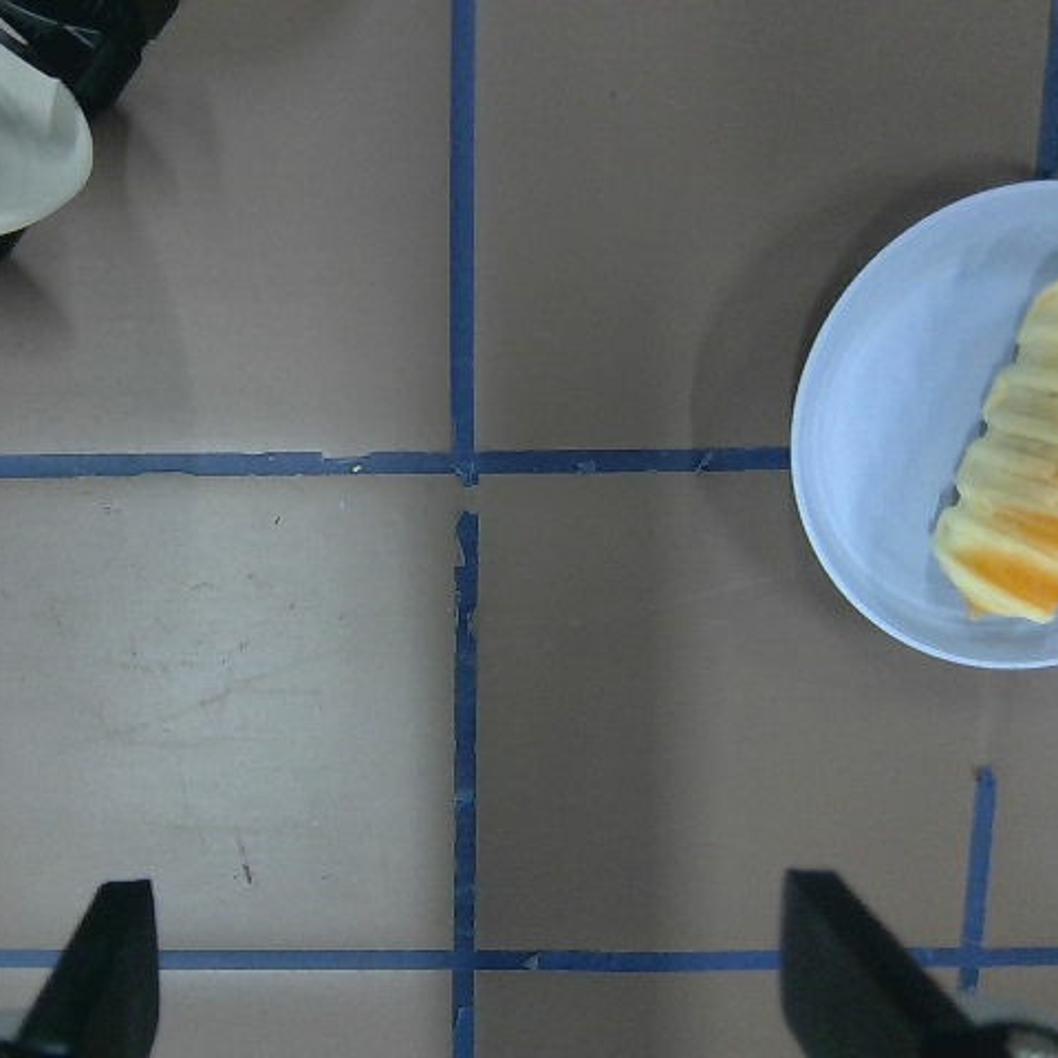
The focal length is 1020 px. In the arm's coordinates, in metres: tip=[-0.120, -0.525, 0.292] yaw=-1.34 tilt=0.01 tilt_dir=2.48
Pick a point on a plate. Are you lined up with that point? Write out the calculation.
Plate: pixel (915, 340)
Where the gripper would land: (420, 578)
Error right in the image: about 0.214 m
Error up in the image: about 0.101 m
Image right, in the arm's axes = (cos(yaw), sin(yaw)) = (cos(-1.34), sin(-1.34)) = (0.229, -0.973)
Image up, in the arm's axes = (-sin(yaw), cos(yaw)) = (0.973, 0.229)
Move = error right * image right + error up * image up = 0.214 * (0.229, -0.973) + 0.101 * (0.973, 0.229) = (0.147, -0.185) m
Target = tip + move = (-0.120, -0.525) + (0.147, -0.185) = (0.027, -0.710) m
Distance to move = sqrt(0.147^2 + (-0.185)^2) = 0.236 m
Lined up (within 0.02 m)? 0.236 >= 0.02, so no
